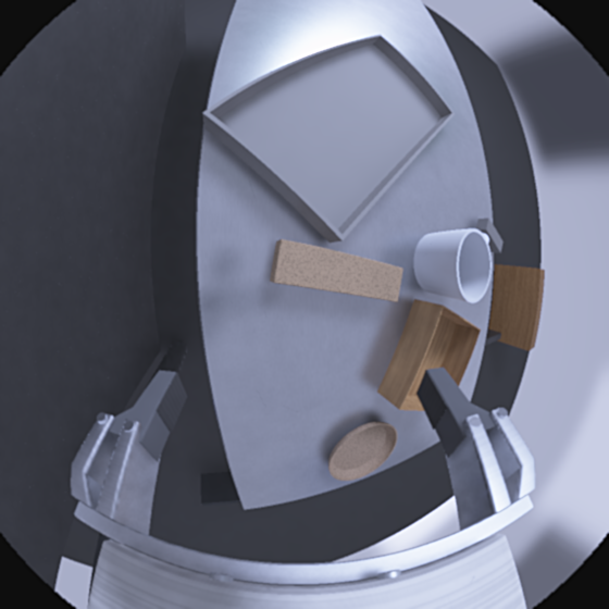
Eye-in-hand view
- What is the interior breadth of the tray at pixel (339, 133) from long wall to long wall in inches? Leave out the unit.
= 7
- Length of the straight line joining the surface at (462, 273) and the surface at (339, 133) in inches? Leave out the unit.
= 11
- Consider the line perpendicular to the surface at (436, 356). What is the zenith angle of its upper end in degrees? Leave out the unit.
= 0
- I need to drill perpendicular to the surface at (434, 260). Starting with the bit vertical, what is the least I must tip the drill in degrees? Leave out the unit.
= 88
